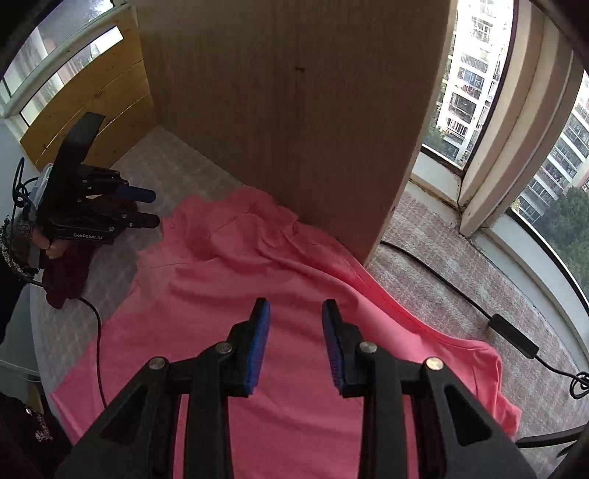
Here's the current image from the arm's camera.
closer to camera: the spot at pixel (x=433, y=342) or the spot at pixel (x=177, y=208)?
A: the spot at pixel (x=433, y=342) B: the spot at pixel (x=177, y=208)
A
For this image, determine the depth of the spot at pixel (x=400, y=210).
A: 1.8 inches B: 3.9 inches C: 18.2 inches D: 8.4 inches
D
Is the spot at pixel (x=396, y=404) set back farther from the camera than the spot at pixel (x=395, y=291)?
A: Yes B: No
B
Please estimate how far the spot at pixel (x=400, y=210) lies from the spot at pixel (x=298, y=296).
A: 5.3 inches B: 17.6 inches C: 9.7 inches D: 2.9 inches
A
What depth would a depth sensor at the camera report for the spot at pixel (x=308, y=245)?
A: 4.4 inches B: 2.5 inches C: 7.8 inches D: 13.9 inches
C
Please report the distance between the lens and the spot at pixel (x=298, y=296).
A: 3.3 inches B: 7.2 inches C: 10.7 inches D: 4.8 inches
B
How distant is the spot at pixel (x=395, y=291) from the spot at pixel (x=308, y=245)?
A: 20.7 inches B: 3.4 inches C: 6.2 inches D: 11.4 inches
B
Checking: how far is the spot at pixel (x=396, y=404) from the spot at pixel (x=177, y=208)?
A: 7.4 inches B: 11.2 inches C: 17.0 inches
B
